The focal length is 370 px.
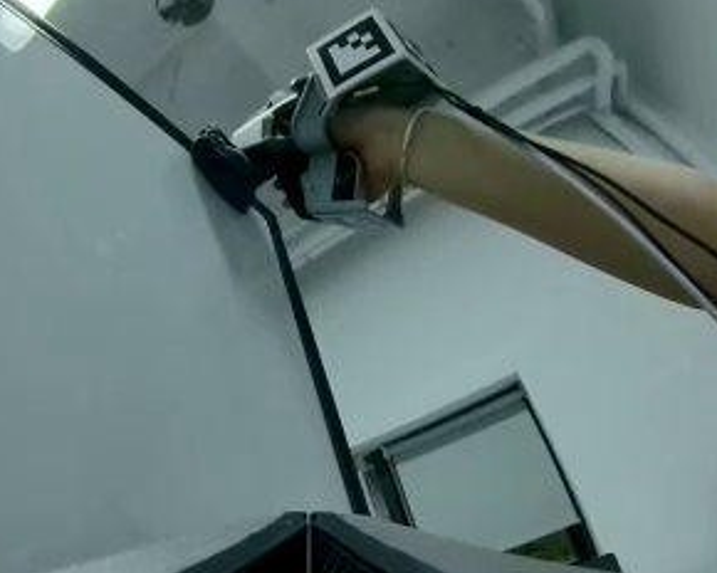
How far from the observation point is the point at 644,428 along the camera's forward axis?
131.3 centimetres

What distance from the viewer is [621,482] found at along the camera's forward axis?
1251 mm

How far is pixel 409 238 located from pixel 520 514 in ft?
4.867

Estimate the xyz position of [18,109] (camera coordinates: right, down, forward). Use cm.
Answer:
(-17.7, -10.3, 14.6)

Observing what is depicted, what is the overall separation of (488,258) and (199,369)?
1858 millimetres

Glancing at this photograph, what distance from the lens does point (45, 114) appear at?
0.537ft

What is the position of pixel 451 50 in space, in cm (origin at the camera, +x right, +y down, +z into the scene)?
(59.7, -146.4, 216.6)

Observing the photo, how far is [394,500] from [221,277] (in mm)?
1761

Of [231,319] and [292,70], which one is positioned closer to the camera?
[231,319]

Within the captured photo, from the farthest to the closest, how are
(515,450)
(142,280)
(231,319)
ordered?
(515,450) > (231,319) > (142,280)

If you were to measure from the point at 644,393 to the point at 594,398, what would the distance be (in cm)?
21.8

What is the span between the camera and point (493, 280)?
5.963 feet

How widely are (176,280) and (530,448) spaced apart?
1.753 meters

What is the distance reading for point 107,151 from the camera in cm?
20.2

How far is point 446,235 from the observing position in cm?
200.9

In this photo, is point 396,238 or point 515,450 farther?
point 396,238

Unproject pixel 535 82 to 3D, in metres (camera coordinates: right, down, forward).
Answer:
(0.871, -0.999, 1.691)

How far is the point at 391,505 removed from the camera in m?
1.639

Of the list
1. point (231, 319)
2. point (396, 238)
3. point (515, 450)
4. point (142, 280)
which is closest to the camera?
point (142, 280)

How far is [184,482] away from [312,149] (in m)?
0.252

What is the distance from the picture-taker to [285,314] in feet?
1.047

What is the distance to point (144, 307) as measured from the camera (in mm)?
163
